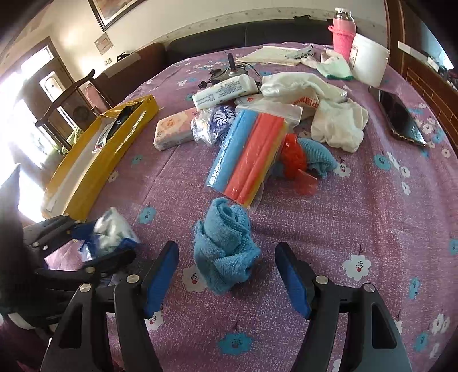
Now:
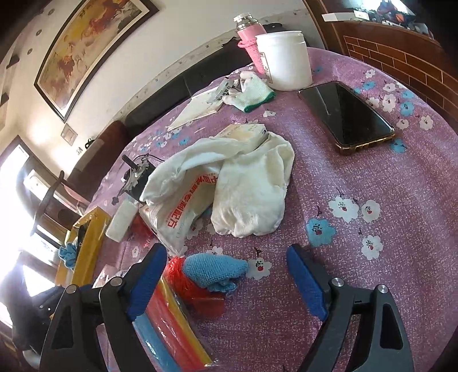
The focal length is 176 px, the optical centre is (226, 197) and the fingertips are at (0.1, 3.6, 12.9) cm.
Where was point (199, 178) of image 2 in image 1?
[303, 98]
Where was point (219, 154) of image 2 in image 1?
[322, 91]
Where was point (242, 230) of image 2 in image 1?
[338, 141]
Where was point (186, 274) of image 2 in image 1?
[302, 146]
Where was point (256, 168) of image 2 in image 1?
[347, 111]
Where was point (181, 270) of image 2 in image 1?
[298, 142]
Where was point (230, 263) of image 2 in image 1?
[330, 155]
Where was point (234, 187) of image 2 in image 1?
[335, 114]
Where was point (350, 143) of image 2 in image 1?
[399, 133]
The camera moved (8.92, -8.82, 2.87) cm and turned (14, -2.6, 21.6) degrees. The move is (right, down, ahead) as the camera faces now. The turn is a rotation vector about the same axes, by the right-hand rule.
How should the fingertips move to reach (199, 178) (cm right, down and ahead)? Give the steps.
In image 1: (303, 98)
Lens distortion: too large to triangulate
Depth ~ 17.7 cm
Right of the camera = (x - centre x) * depth / focal length = (199 - 226) * 17.7 / 176 = -2.7 cm
Down from the camera = (y - centre y) * depth / focal length = (178 - 197) * 17.7 / 176 = -1.9 cm
From the fingertips = (right, down, depth) - fingertips = (-2.7, -1.9, 17.7) - (0.1, 3.6, 12.9) = (-2.8, -5.5, 4.8) cm
Would the fingertips close on that exact spot? no
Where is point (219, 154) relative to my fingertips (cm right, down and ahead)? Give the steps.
In image 1: (322, 91)
Lens distortion: too large to triangulate
Depth ~ 17.4 cm
Right of the camera = (x - centre x) * depth / focal length = (219 - 226) * 17.4 / 176 = -0.7 cm
Down from the camera = (y - centre y) * depth / focal length = (154 - 197) * 17.4 / 176 = -4.3 cm
From the fingertips = (right, down, depth) - fingertips = (-0.7, -4.3, 17.4) - (0.1, 3.6, 12.9) = (-0.8, -7.9, 4.5) cm
Would the fingertips close on that exact spot? no
